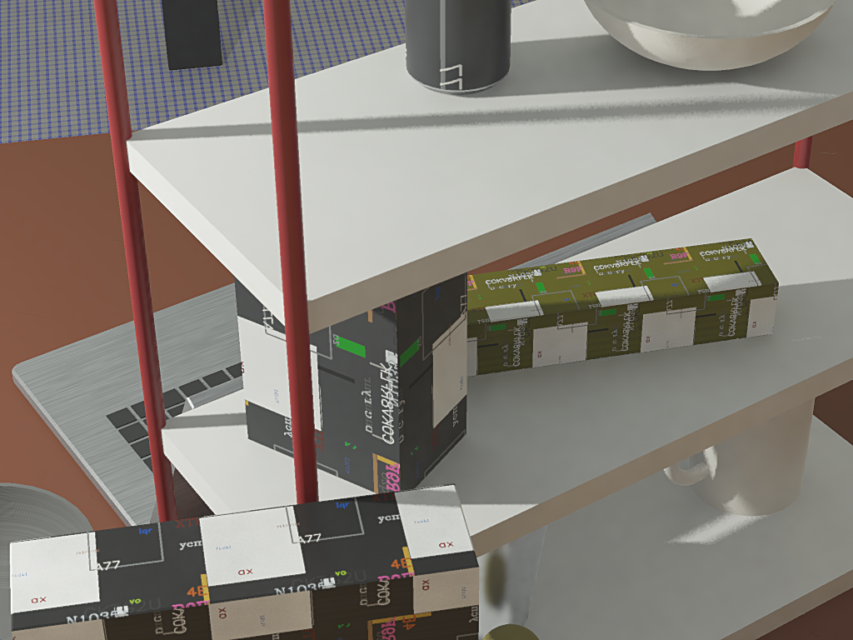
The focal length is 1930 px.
Input: How far off is the box at column 618, row 306 from whoever took this picture?
Output: 107.1 cm
Input: depth of pixel column 45, row 407
Output: 135.8 cm
Input: Which is closer to where the photo was taken from, pixel column 227, row 475 or pixel column 192, row 495?
Output: pixel column 227, row 475
Input: Judging from the image, how far is pixel column 227, row 475 from the box at column 618, row 306?
Output: 23.6 cm
Input: What is the Euclidean distance between pixel column 595, row 249 and pixel column 45, row 407?
Output: 42.6 cm
Input: Depth check: which is nearer the camera, pixel column 689, row 19 or pixel column 595, row 249?
Output: pixel column 689, row 19
Input: Compute the depth of pixel column 725, row 467 in camera coordinates.
Output: 123.6 cm
Input: How far is pixel column 192, row 495 located from pixel column 689, row 19?
Output: 43.0 cm
